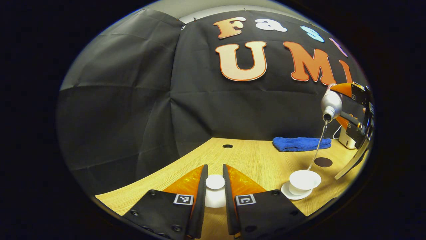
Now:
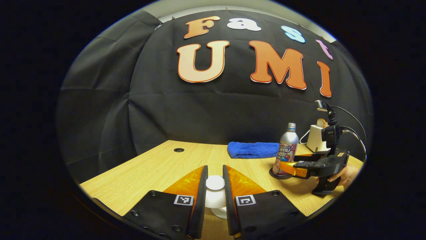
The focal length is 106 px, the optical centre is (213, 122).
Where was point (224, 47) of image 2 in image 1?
[262, 47]
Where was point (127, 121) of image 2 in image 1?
[170, 119]
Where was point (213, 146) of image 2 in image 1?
[259, 142]
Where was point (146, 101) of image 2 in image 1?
[191, 100]
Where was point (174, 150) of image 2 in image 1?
[223, 146]
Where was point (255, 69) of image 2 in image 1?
[294, 68]
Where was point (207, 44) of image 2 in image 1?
[245, 44]
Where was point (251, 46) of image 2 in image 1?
[286, 47]
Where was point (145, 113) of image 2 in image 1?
[190, 111]
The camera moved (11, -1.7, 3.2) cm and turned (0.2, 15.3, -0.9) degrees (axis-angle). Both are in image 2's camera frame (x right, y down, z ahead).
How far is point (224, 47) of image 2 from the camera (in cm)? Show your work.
Same point in image 1: (262, 47)
Lens distortion: too large to triangulate
Estimated depth ≈ 46.8 cm
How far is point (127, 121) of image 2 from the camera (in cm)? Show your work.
Same point in image 1: (170, 119)
Lens distortion: too large to triangulate
Estimated depth ≈ 53.4 cm
